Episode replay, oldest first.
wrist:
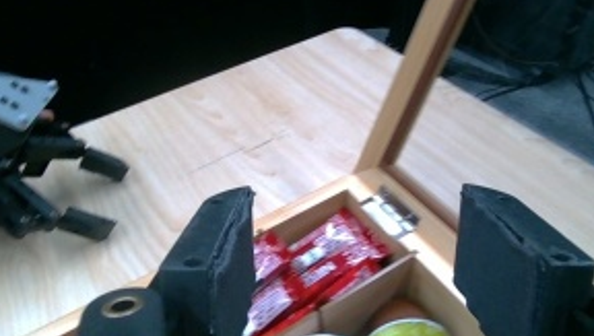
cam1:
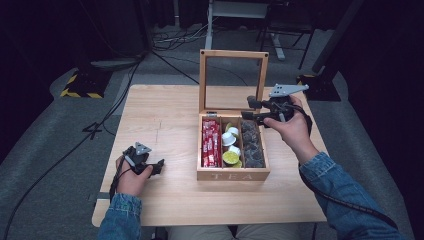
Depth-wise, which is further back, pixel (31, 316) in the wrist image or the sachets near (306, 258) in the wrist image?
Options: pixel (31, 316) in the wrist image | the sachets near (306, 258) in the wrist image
pixel (31, 316) in the wrist image
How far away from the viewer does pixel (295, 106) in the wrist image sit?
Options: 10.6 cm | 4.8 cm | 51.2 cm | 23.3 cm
51.2 cm
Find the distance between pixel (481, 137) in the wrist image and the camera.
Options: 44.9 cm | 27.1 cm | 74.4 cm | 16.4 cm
44.9 cm
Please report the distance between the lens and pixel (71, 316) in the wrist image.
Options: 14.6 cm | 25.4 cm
25.4 cm
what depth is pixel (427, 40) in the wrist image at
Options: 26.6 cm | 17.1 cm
26.6 cm
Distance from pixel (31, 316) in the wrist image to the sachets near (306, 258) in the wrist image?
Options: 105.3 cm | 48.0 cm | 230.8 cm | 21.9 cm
21.9 cm
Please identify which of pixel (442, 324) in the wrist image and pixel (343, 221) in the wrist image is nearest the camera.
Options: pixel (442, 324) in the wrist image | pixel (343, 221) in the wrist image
pixel (442, 324) in the wrist image
